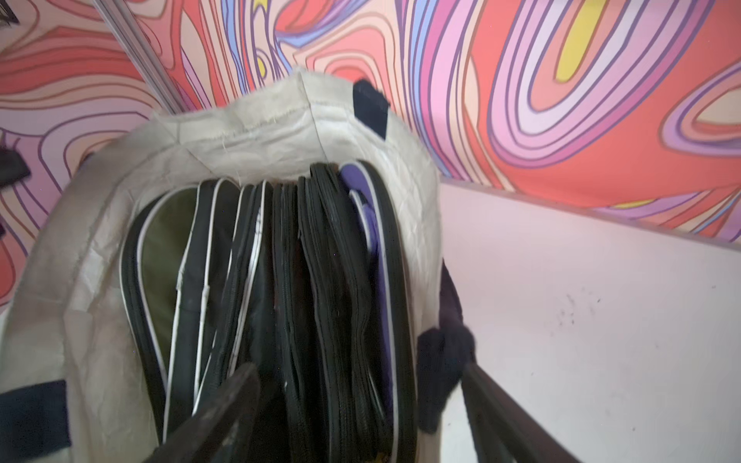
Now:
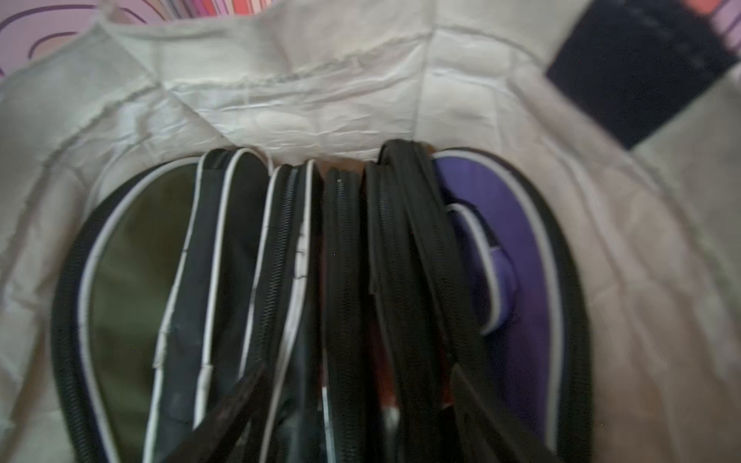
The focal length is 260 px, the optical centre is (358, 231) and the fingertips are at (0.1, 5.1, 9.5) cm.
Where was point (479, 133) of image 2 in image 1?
[354, 150]
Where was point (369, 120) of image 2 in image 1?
[295, 152]
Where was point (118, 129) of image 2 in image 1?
[153, 167]
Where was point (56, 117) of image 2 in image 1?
[124, 161]
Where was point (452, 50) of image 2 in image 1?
[321, 112]
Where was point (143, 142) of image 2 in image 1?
[165, 176]
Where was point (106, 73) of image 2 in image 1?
[153, 138]
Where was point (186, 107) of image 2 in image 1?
[191, 154]
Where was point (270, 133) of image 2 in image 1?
[239, 166]
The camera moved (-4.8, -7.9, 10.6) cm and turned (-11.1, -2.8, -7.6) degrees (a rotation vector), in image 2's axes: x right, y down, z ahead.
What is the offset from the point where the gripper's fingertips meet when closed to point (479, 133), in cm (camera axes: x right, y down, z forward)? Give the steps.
In image 1: (354, 150)
Lens distortion: small
Without the rotation = (354, 150) rotated by (11.1, 2.8, 7.6) degrees = (382, 91)
Shift in x = 382 - 479 = -97 px
Pixels from centre = 382 - 358 = 24 px
Depth = (focal length * move right - pixels from centre * move ahead) / shift = (260 * (-4.8) - 24 * 10.6) / (-97) = (-1248 - 254.4) / (-97) = -1502.4 / (-97) = 15.5 cm
Right of the camera: about 7.3 cm
Down from the camera: about -5.5 cm
Offset = (right, down, depth) - fingertips = (7.3, -5.5, 15.5) - (0.1, 5.1, 9.5) = (7.2, -10.6, 6.0) cm
If I closed now, would that point be between the fingertips? no
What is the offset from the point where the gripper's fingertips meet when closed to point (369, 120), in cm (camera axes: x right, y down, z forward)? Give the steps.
In image 1: (295, 152)
Lens distortion: small
Without the rotation = (295, 152) rotated by (11.1, 2.8, 7.6) degrees = (319, 86)
Shift in x = 319 - 369 = -50 px
Pixels from centre = 319 - 358 = -39 px
Depth = (focal length * move right - pixels from centre * move ahead) / shift = (260 * (-4.8) - (-39) * 10.6) / (-50) = (-1248 - (-413.4)) / (-50) = -834.6 / (-50) = 16.7 cm
Right of the camera: about 0.7 cm
Down from the camera: about -6.7 cm
Offset = (right, down, depth) - fingertips = (0.7, -6.7, 16.7) - (0.1, 5.1, 9.5) = (0.6, -11.8, 7.2) cm
If I closed now, would that point be between the fingertips? no
